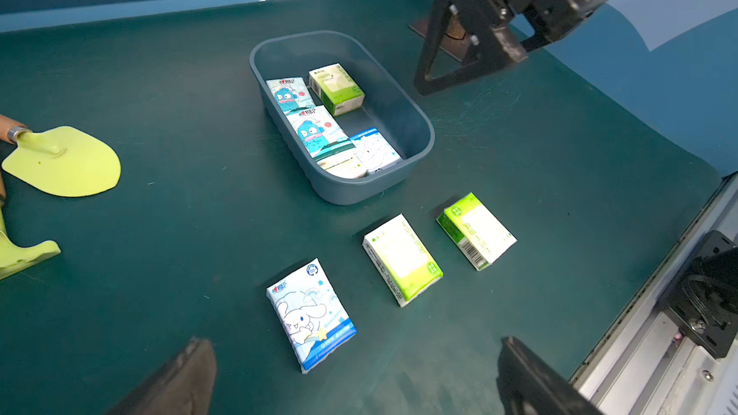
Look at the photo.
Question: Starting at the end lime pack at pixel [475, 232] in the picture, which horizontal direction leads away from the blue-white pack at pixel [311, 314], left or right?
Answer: right

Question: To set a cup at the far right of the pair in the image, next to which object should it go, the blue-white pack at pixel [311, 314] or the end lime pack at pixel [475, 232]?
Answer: the end lime pack

